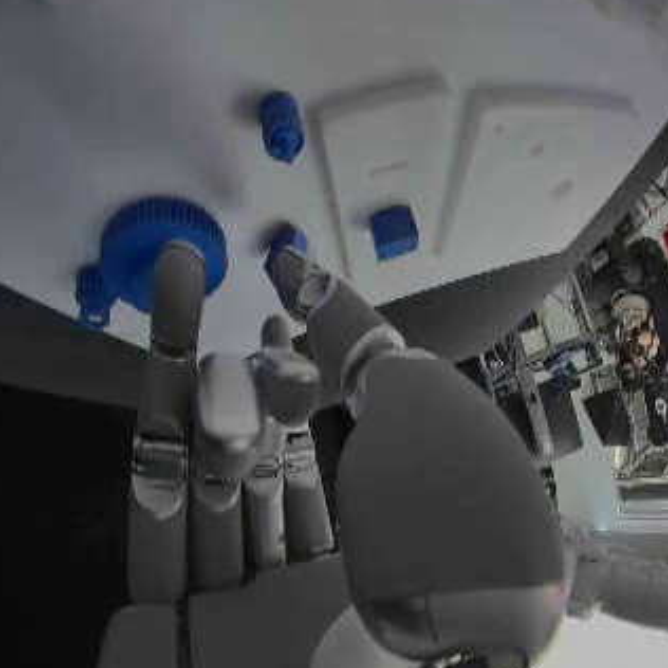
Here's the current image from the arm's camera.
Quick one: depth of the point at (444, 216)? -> 162 millimeters
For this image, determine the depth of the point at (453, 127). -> 113 millimeters
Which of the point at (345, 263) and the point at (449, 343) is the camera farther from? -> The point at (449, 343)
